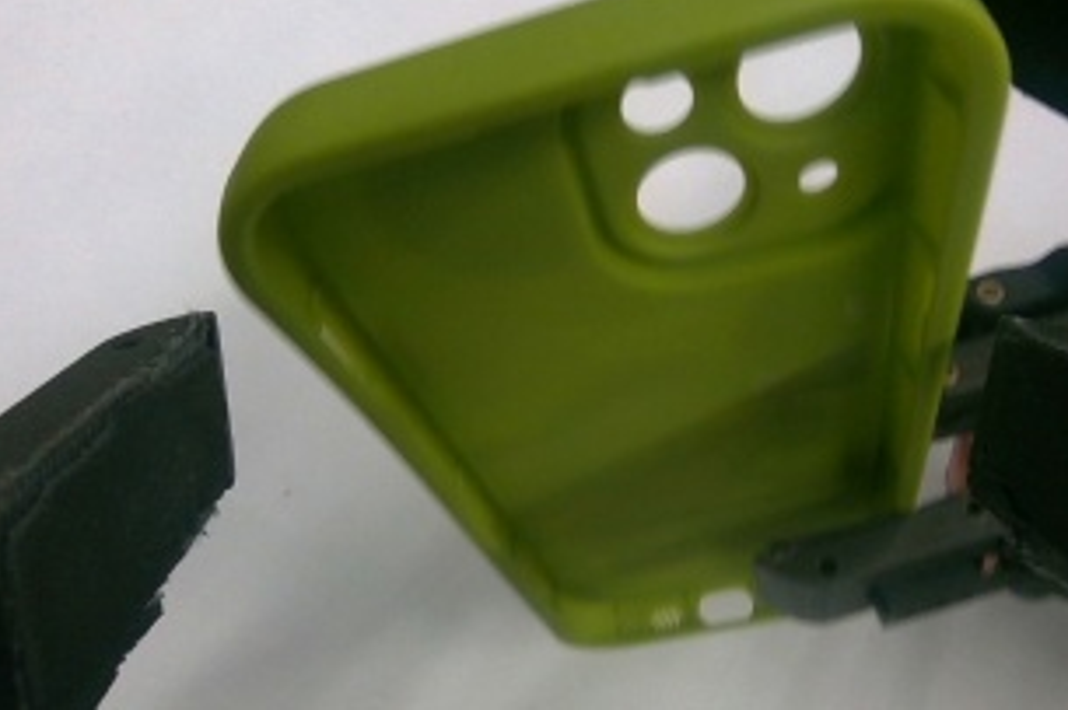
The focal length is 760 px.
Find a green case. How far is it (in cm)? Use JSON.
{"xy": [649, 382], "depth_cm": 11.9}
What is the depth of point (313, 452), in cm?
21.8
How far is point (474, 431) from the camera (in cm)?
12.5
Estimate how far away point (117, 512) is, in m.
0.068
